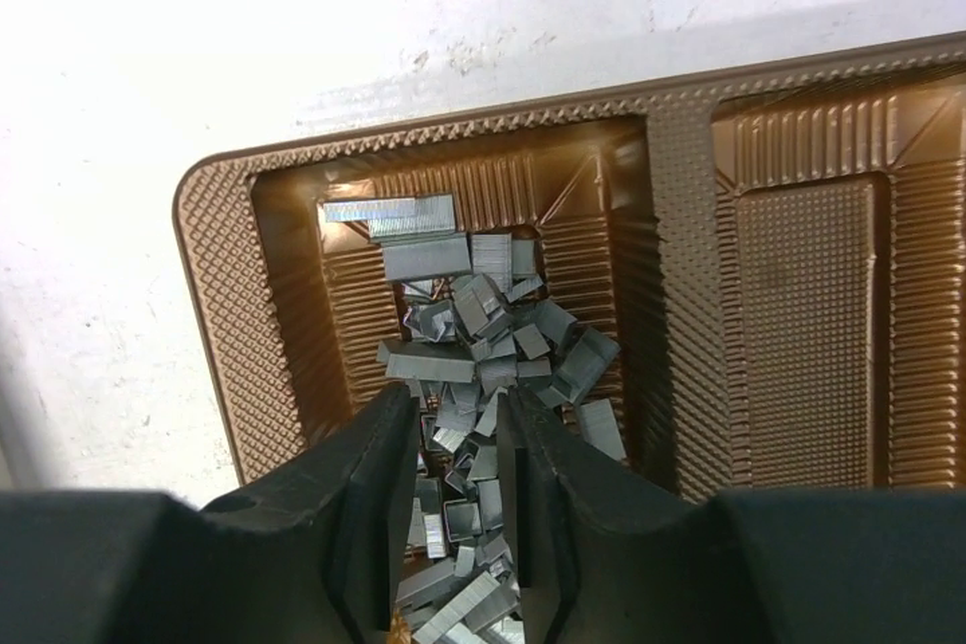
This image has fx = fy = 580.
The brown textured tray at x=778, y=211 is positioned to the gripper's right.
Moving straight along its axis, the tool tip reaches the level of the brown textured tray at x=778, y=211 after 0.06 m.
